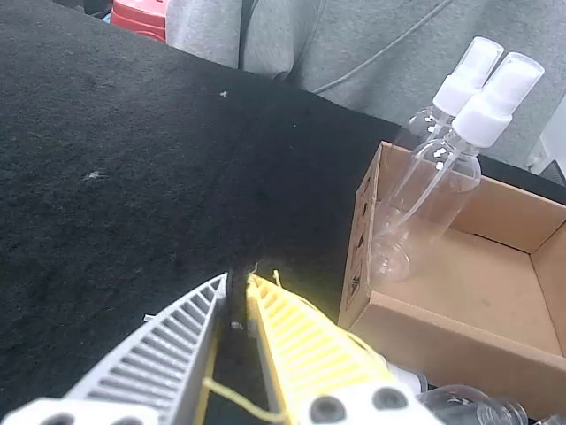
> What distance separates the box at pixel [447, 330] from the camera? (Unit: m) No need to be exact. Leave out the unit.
0.19
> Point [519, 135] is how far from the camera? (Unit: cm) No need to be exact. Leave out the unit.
62
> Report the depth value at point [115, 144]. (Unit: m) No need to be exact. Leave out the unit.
0.32
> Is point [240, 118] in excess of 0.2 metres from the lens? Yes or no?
yes
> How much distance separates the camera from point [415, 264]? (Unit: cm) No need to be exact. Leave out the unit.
29
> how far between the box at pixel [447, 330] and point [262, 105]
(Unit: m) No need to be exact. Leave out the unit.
0.29
